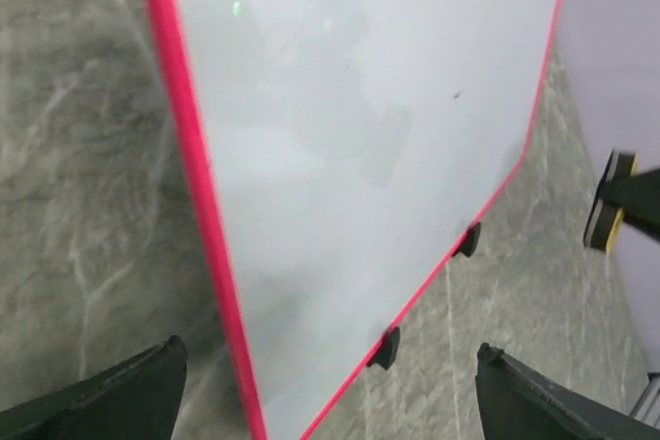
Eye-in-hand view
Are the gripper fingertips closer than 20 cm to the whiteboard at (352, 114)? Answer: Yes.
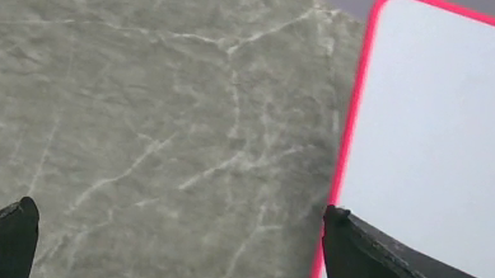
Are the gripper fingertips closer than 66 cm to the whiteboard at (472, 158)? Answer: Yes.
